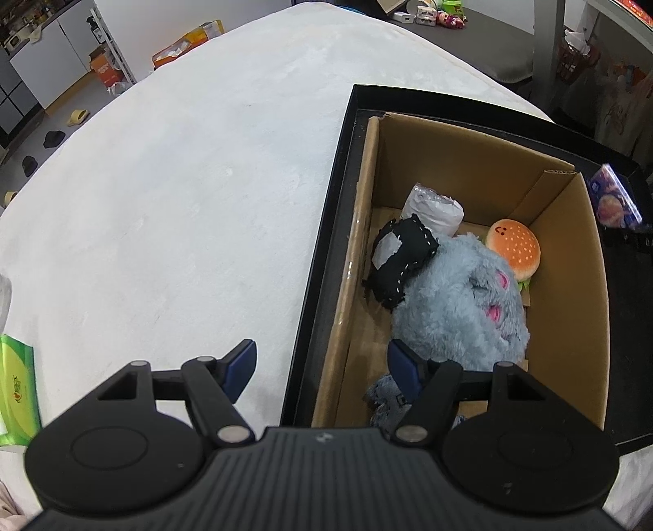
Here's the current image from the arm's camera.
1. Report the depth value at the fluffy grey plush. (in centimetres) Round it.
approx. 15cm
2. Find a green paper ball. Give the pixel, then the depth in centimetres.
This photo doesn't show any green paper ball.
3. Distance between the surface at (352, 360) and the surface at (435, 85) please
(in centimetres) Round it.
approx. 35cm
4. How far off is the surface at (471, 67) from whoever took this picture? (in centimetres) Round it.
approx. 33cm
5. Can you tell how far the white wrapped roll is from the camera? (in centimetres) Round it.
approx. 19cm
